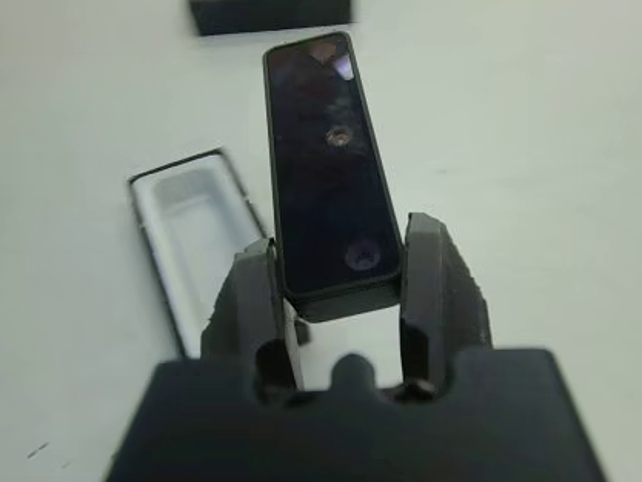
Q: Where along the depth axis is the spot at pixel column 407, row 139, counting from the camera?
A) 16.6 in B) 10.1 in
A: B
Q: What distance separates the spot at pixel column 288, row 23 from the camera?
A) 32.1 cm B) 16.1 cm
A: A
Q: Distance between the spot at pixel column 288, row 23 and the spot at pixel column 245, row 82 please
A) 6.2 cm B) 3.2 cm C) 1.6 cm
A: A
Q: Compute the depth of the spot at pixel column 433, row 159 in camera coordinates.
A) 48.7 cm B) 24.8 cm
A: B
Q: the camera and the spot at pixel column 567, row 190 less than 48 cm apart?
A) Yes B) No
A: A
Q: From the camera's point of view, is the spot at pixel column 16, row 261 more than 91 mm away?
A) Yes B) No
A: A
